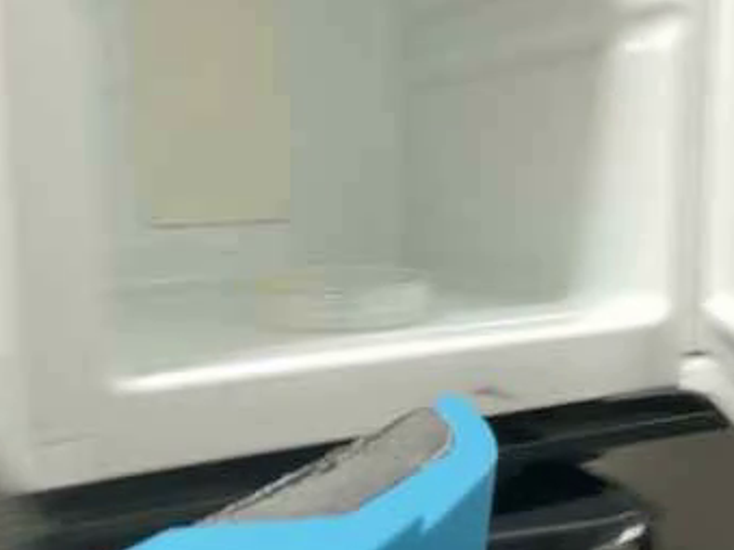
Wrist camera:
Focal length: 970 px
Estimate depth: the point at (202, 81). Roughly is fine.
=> 62 centimeters
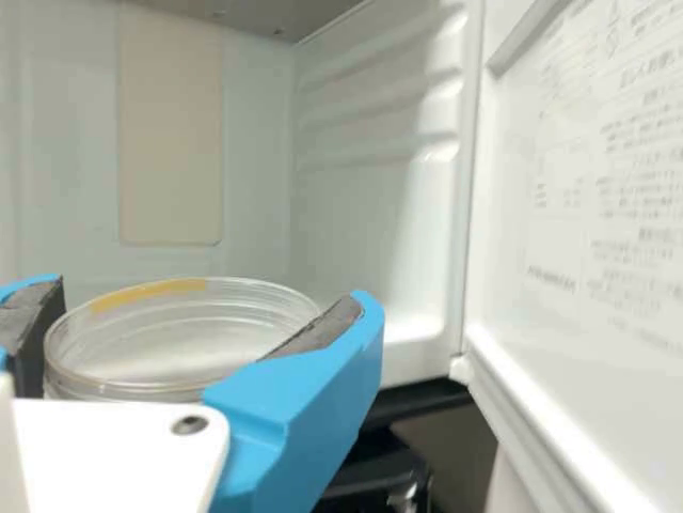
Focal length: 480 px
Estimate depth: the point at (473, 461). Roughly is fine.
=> 35 centimeters
